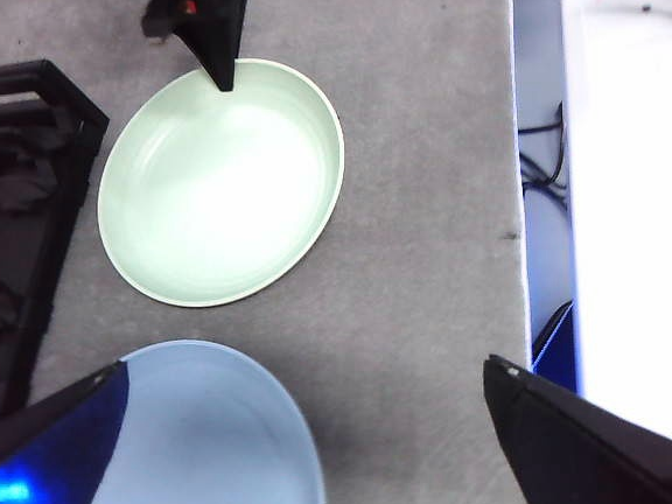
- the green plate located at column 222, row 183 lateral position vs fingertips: Left 6.8 cm
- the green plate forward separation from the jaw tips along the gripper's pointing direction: 30.5 cm
